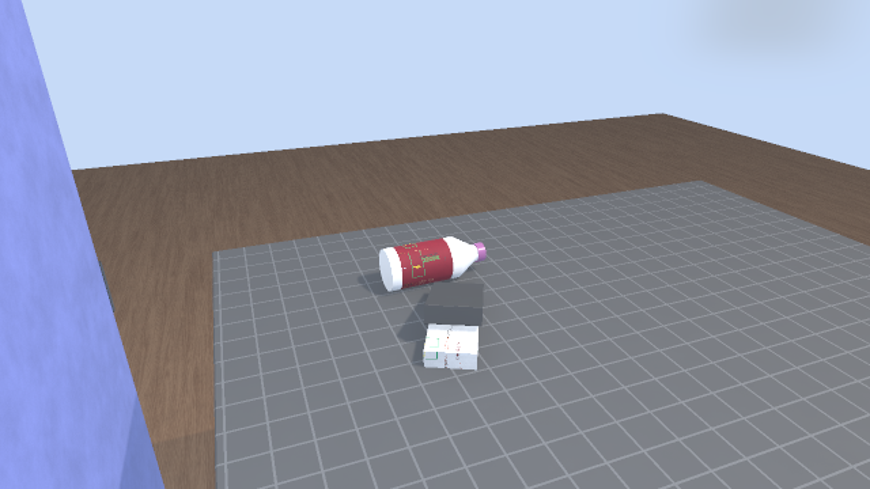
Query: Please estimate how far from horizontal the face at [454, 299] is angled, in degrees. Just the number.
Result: 15
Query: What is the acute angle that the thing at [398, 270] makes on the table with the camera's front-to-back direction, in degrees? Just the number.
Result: 67
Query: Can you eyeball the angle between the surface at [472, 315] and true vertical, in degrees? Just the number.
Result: 16
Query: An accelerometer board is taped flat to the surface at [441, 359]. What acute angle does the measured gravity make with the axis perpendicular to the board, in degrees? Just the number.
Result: 89
